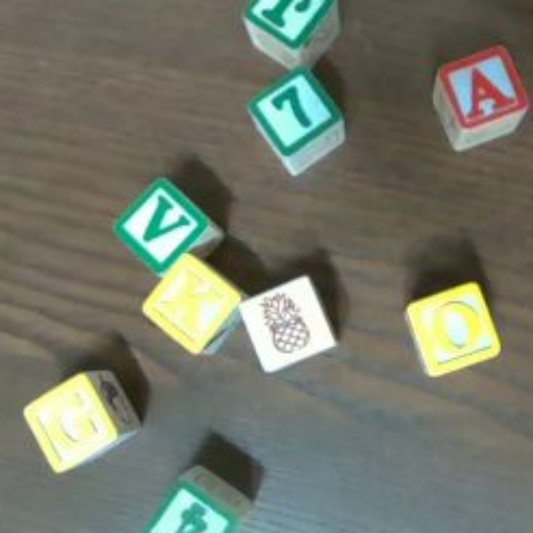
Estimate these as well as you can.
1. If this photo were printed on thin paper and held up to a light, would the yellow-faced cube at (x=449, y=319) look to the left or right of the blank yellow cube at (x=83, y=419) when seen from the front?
Right.
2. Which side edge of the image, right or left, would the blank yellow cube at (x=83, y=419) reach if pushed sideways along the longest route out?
Right.
